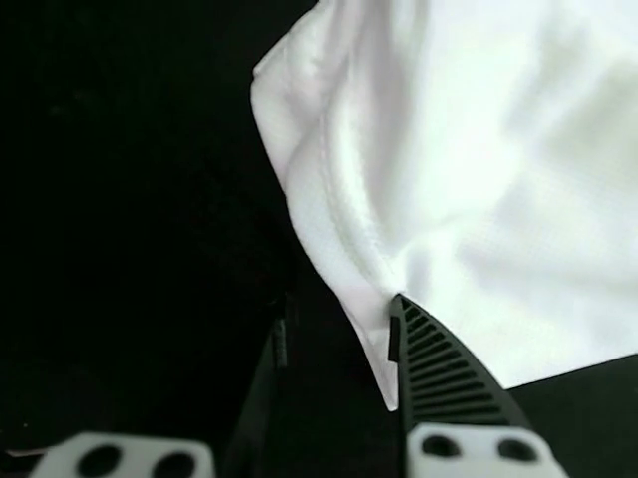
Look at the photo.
Prompt: What is the Euclidean distance between the spot at pixel (131, 320) and the spot at pixel (144, 375) in centimeters? Digits only.
Response: 2.3

Prompt: What's the camera's distance to the spot at pixel (131, 320) in centimeters? Digits only.
Response: 13.9

Prompt: How far does the spot at pixel (144, 375) lie from the point of view of this shot in centimeters? Digits only.
Response: 14.9

Prompt: Along the viewing direction, how far away is the spot at pixel (25, 411) in centimeters? Digits only.
Response: 15.9

Prompt: What's the distance from my viewpoint to the spot at pixel (216, 15) in centimeters? Digits only.
Response: 9.9

